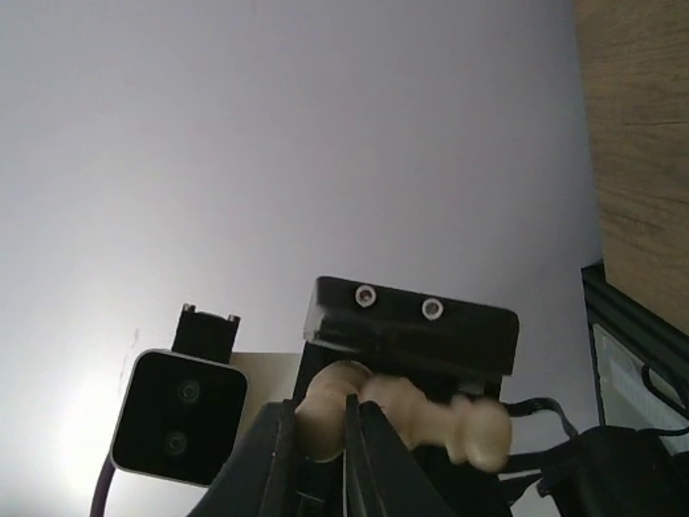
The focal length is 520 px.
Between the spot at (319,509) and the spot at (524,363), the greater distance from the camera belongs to the spot at (524,363).
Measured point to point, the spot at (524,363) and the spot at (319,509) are 56.7 cm apart.
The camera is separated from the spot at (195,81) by 56.3 cm.
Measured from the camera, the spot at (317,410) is 9.6 cm away.
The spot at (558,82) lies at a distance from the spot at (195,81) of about 40.1 cm.
